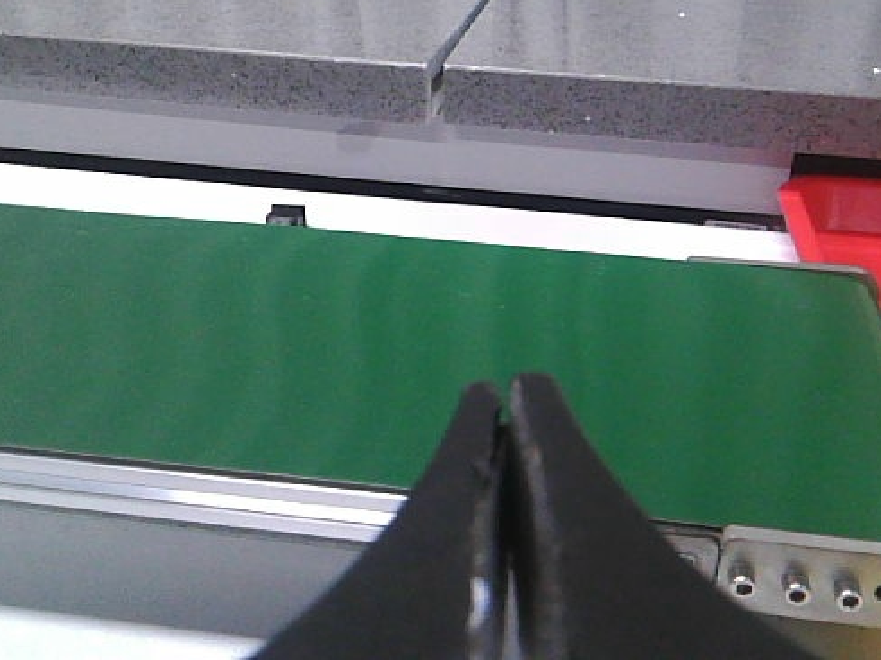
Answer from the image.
1. When the gripper slides sideways to push the green conveyor belt @ <745, 395>, which side of the gripper trails, left or right, from the camera's view?
A: right
B: left
B: left
2. Which direction, right or left, would the green conveyor belt @ <745, 395> travel in this view if relocated to the gripper's other side?
A: left
B: right
A: left
